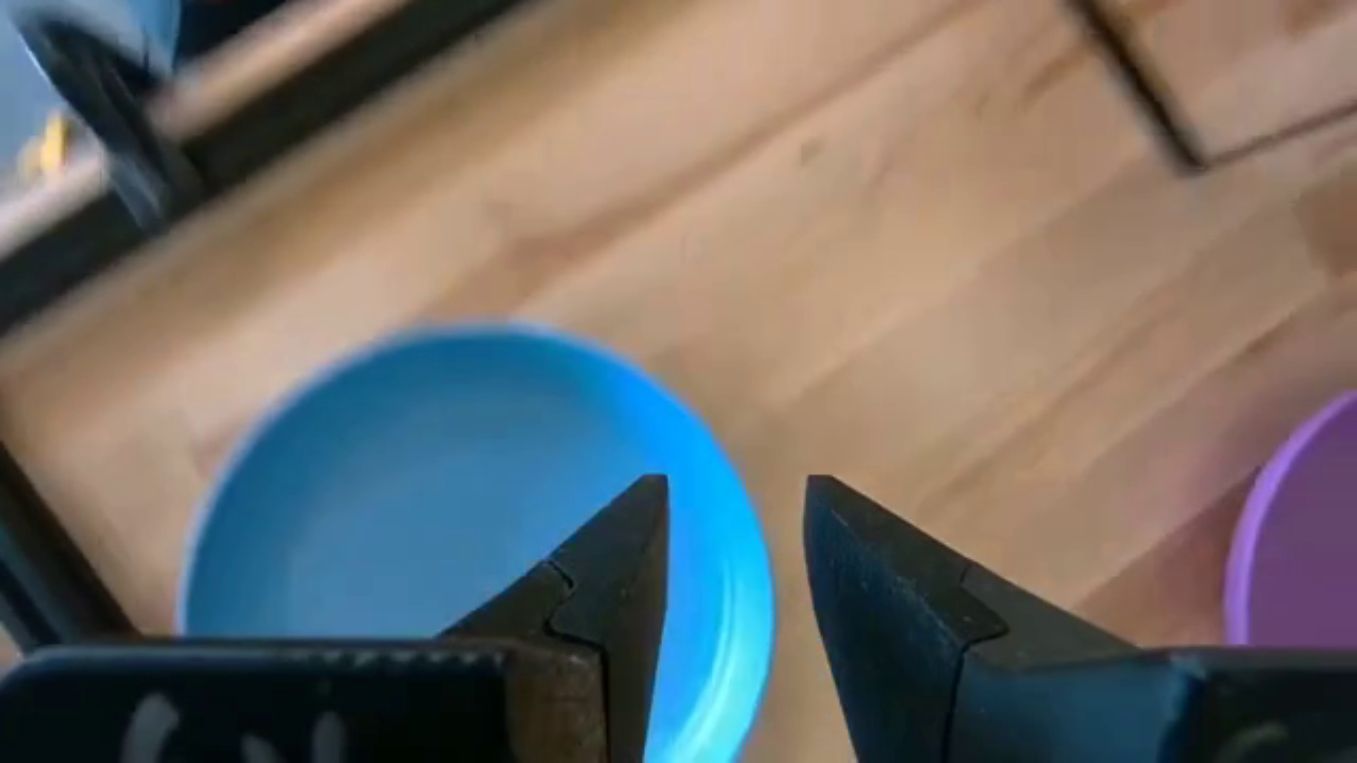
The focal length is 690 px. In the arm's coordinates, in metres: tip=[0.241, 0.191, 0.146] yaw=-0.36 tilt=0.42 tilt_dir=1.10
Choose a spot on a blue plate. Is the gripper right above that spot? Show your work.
Blue plate: pixel (416, 477)
Where the gripper would land: (694, 466)
Offset right in the picture ≈ -0.103 m
Offset up in the picture ≈ -0.006 m
Picture right, in the arm's axes = (cos(yaw), sin(yaw)) = (cos(-0.36), sin(-0.36)) = (0.936, -0.352)
Picture up, in the arm's axes = (-sin(yaw), cos(yaw)) = (0.352, 0.936)
Move = offset right × picture right + offset up × picture up = -0.103 × (0.936, -0.352) + (-0.006) × (0.352, 0.936) = (-0.099, 0.031) m
Target = tip + move = (0.241, 0.191) + (-0.099, 0.031) = (0.142, 0.222) m
Distance to move = √((-0.099)² + 0.031²) = 0.104 m
Lined up (within 0.02 m)? 0.104 ≥ 0.02, so no
